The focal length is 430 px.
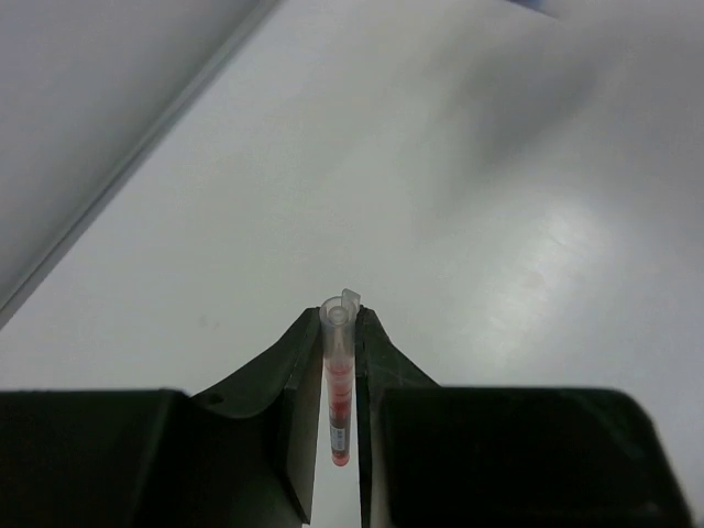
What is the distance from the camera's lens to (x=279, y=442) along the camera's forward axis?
6.8 cm

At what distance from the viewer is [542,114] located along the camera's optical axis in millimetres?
404

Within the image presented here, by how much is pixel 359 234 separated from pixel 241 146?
0.186 metres

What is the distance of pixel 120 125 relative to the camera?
56.3 centimetres

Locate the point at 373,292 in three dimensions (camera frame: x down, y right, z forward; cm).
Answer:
(2.5, 1.6, 39.6)

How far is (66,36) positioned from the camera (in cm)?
47.2

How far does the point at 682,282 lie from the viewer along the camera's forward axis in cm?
33.1

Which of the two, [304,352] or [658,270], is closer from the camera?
[304,352]

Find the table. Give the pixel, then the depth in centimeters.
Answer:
(495,220), 38.6 centimeters

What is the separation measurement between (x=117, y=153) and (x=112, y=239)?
137 millimetres

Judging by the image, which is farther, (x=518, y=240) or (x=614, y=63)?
(x=614, y=63)

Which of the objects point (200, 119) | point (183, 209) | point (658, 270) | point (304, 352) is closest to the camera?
point (304, 352)

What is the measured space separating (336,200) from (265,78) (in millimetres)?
197

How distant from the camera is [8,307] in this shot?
523 millimetres

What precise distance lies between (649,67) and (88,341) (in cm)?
62.3

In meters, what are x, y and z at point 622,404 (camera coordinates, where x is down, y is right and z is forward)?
(0.011, 0.021, 0.033)

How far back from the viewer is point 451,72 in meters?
0.446

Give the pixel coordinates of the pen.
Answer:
(338,402)

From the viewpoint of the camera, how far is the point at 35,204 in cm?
53.1
